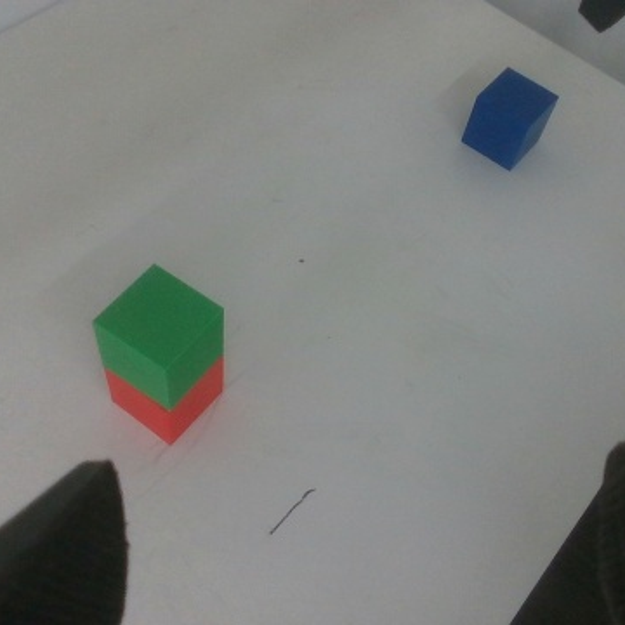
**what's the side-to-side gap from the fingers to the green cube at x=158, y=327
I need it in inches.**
About 4.0 inches to the left.

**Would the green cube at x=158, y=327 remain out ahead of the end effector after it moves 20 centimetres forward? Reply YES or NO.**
YES

